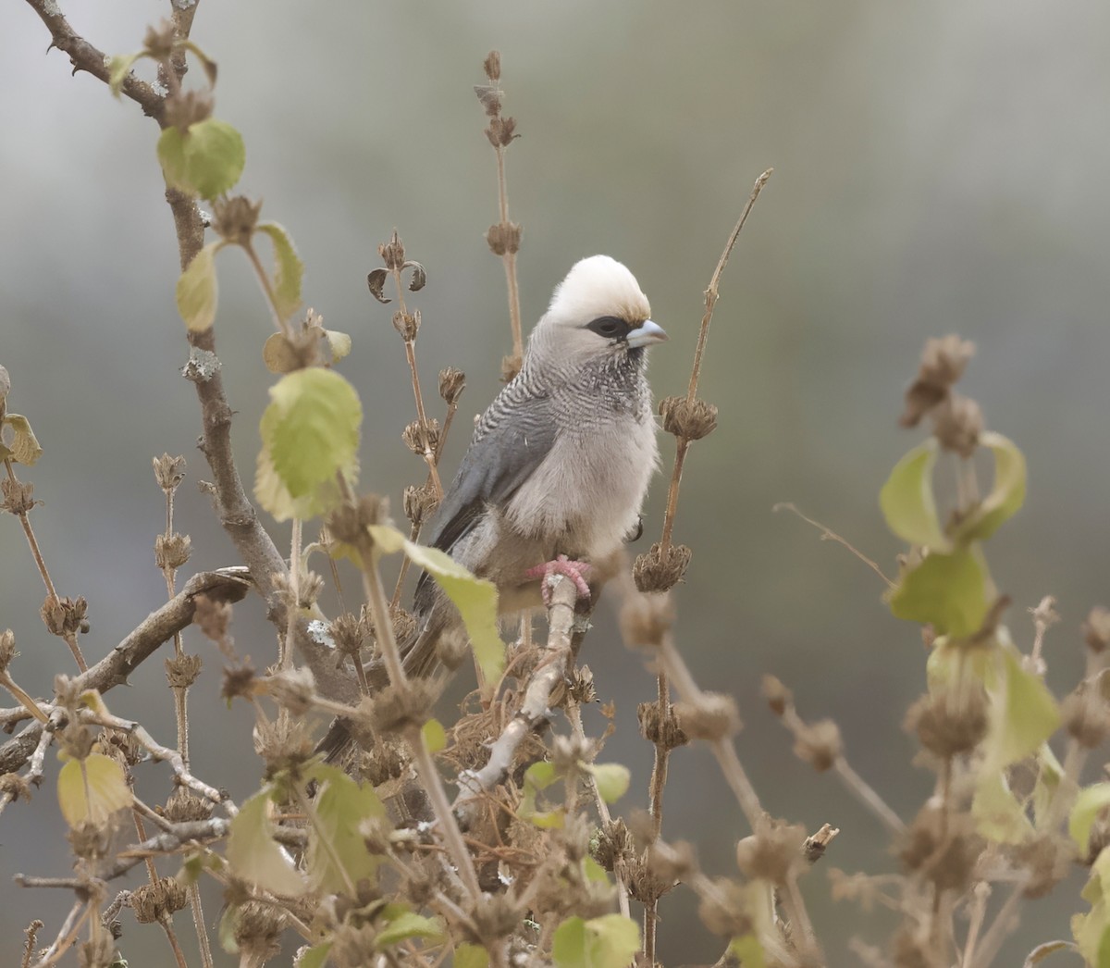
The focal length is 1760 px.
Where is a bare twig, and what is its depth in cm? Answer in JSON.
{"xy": [696, 362], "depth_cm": 49.8}
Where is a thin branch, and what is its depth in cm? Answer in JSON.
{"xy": [532, 695], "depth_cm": 43.3}
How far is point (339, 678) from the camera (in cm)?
52.9
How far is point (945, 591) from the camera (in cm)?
32.1
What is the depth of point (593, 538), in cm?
65.4
